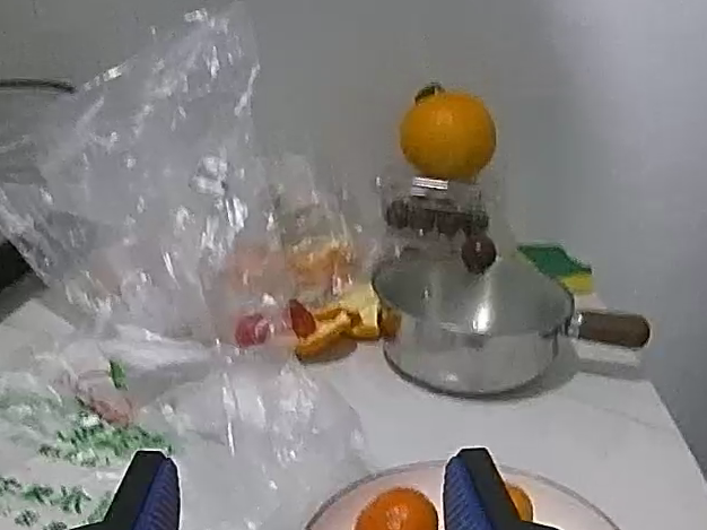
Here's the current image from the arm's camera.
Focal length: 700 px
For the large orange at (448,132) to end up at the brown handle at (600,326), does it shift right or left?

right

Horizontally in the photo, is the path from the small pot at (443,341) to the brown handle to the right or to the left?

right

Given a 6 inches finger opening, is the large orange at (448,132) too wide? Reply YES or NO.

NO

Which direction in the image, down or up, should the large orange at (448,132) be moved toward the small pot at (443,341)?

down

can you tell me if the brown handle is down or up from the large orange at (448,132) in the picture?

down

